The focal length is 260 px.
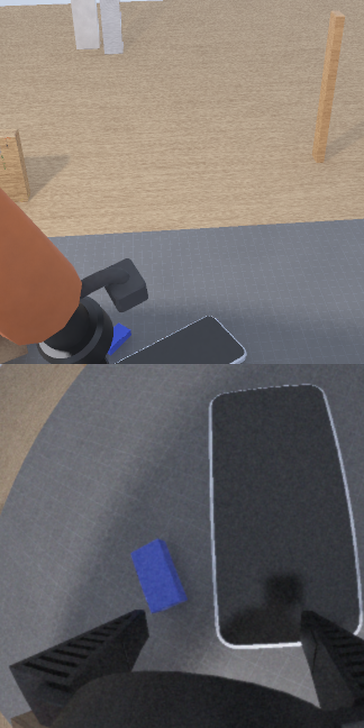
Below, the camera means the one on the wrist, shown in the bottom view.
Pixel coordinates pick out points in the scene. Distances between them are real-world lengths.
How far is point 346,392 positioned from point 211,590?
0.148 m

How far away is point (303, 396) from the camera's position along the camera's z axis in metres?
0.122

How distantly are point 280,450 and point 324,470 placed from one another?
2.5 cm

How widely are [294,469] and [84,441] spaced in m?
0.159

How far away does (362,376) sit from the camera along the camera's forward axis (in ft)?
0.386

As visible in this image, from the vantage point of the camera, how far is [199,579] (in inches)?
5.35

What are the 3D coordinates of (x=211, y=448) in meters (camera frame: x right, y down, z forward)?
(0.015, -0.054, 0.137)

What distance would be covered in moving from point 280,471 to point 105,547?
112mm

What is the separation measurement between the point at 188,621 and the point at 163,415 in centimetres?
13.3

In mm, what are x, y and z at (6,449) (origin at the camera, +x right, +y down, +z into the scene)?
(-1513, -767, 1778)

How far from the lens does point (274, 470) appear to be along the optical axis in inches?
4.79

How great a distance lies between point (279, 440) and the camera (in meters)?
0.123

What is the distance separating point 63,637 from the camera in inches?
6.56

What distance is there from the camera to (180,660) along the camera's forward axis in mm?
133

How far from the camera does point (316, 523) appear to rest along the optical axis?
0.110 meters

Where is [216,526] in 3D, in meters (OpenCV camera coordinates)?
(0.017, -0.010, 0.128)

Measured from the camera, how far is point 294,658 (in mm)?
111
